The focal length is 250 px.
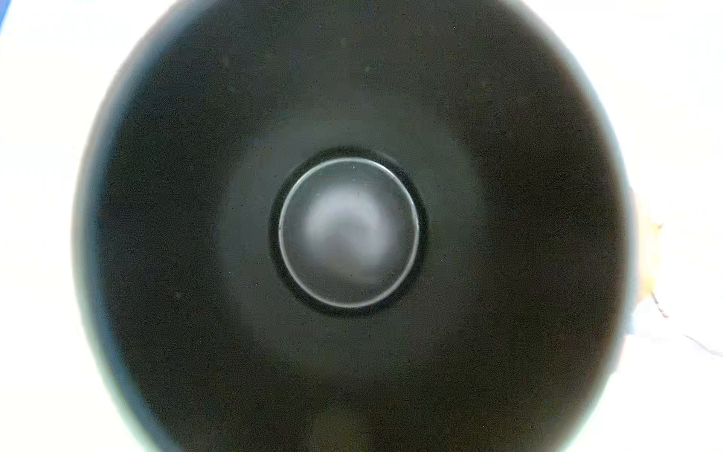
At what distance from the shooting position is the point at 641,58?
0.22m

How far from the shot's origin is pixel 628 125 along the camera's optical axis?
0.22m

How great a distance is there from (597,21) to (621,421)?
0.31 m

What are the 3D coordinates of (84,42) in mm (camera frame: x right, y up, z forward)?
(-212, 132, 200)

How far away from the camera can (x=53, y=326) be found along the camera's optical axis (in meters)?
0.19

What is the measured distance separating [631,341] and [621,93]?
0.19m

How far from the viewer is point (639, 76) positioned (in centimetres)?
22.2

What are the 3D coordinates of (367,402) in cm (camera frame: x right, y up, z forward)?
(0.4, -4.5, 6.8)

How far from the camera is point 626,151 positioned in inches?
8.55

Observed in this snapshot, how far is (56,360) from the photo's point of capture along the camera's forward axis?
18.5cm

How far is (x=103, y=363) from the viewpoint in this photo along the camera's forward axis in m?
0.06

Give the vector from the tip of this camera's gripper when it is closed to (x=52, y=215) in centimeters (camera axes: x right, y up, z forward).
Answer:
(-22.6, 5.5, 9.7)

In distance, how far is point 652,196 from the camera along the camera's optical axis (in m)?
0.21

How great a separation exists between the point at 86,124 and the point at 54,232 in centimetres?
8.1

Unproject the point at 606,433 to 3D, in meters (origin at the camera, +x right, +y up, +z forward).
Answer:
(0.198, -0.154, 0.197)

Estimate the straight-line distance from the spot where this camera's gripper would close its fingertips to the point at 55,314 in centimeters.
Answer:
23.8

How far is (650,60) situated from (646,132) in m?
0.06

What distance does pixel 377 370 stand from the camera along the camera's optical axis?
0.12 meters

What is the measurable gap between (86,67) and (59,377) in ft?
0.72
